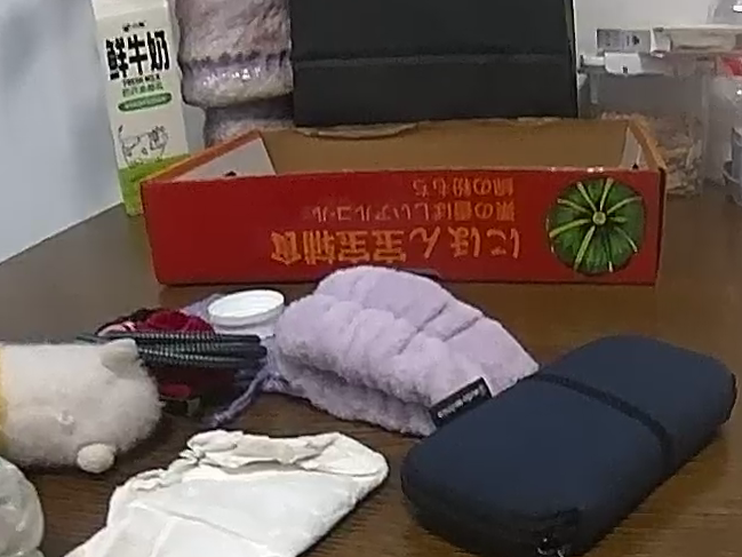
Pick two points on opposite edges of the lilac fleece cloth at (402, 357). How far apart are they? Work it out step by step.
Physical span ≈ 6.5 cm
Edge pixels: (386, 427), (423, 276)
Span in pixels = √((423 - 386)² + (427 - 276)²) = 155 px
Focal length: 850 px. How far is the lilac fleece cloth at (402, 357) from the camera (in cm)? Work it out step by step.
Distance = focal length · physical span / span in pixels = 850 · 6.5 / 155 = 35.6 cm
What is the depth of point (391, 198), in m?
0.498
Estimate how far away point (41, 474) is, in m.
0.339
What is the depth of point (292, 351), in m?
0.348
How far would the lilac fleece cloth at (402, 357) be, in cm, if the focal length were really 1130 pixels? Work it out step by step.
Distance = focal length · physical span / span in pixels = 1130 · 6.5 / 155 = 47.4 cm
